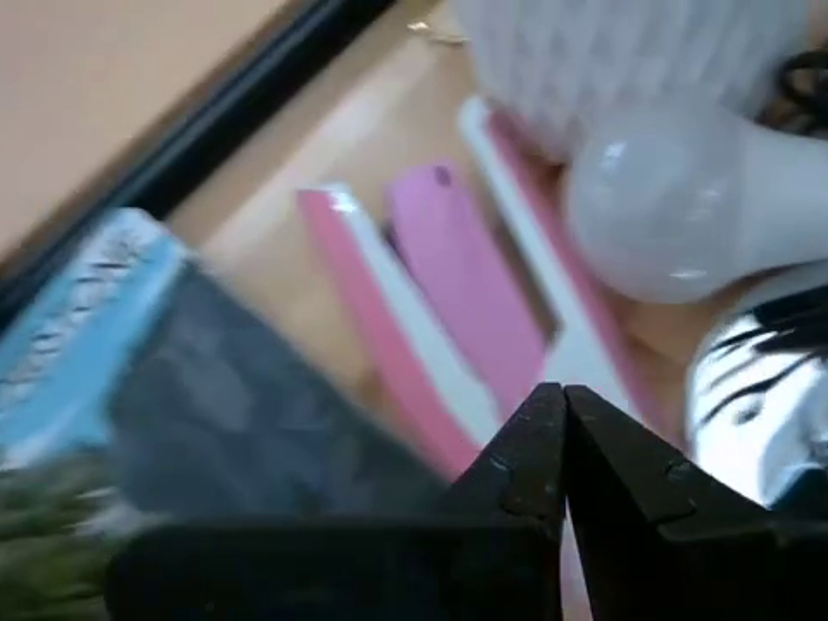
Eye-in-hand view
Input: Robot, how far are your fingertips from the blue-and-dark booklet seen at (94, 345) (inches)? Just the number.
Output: 8.0
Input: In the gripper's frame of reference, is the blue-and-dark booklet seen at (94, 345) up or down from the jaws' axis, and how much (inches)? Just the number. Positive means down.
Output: 1.2
